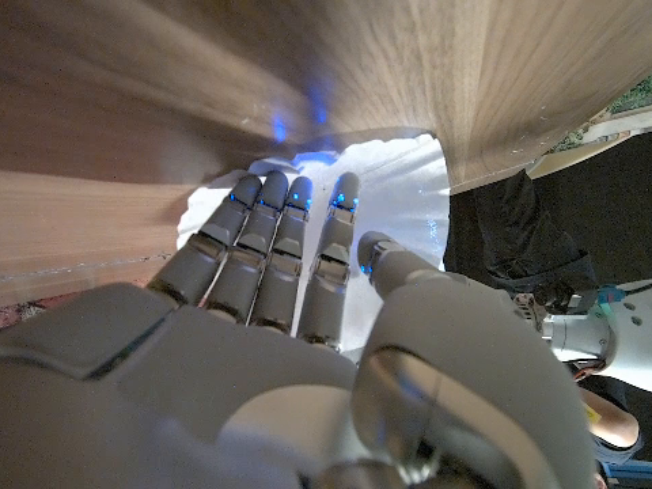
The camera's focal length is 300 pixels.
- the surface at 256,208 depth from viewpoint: 4.8 inches
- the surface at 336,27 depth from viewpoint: 3.0 inches
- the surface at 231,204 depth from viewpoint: 4.7 inches
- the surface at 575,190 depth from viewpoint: 56.7 inches
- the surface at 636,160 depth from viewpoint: 54.5 inches
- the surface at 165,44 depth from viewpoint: 2.5 inches
